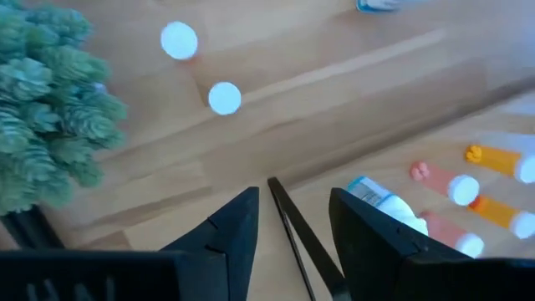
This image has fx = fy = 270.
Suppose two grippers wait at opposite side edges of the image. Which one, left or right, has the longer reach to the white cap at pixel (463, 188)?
Left
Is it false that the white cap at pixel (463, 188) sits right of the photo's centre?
No
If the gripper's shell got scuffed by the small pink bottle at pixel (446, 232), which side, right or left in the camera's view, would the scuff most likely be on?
Right
